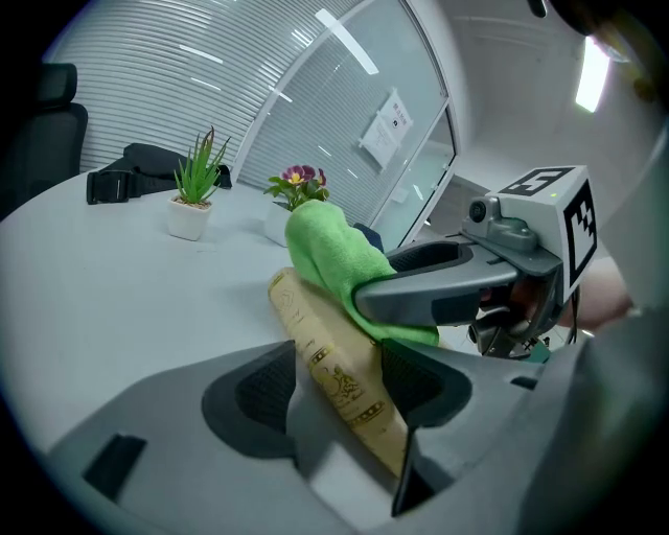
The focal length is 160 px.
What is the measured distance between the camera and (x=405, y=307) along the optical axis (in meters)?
0.103

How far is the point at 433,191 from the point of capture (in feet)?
5.893

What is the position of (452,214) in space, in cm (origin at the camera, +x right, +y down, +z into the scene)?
(240.1, -103.6, 279.3)

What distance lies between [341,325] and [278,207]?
22.2 centimetres

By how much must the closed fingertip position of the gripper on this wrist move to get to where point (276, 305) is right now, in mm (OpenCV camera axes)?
(-63, -16, 26)

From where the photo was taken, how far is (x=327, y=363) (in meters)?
0.094

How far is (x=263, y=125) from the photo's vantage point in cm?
50.2

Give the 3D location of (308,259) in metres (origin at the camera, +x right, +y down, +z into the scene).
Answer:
(-0.022, -0.004, 0.123)

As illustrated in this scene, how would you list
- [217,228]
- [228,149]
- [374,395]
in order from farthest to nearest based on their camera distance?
[228,149]
[217,228]
[374,395]

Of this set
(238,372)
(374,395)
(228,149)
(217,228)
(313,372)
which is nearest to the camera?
(238,372)

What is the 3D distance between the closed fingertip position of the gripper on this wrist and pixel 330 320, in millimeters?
18

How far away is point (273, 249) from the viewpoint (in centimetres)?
25.8

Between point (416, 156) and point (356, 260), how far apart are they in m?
1.535

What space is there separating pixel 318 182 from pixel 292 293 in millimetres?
210

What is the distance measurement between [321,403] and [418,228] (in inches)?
89.93

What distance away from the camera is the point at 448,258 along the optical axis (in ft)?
0.426

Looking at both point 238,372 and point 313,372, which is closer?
point 238,372

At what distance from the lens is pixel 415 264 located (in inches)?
5.65

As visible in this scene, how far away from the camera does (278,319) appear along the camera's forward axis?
14.2 cm

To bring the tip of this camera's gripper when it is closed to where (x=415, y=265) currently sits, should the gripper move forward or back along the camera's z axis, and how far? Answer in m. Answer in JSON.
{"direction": "forward", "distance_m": 0.034}

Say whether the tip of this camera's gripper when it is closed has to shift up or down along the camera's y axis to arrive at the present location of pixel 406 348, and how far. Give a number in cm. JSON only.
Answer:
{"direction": "up", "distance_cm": 1.8}

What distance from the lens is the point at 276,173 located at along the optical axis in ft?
2.208

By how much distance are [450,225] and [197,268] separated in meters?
3.761

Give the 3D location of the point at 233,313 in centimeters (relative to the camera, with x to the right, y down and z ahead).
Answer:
(-8.9, 4.3, 11.9)

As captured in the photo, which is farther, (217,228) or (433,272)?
(217,228)

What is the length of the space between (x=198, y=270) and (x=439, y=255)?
0.240 meters
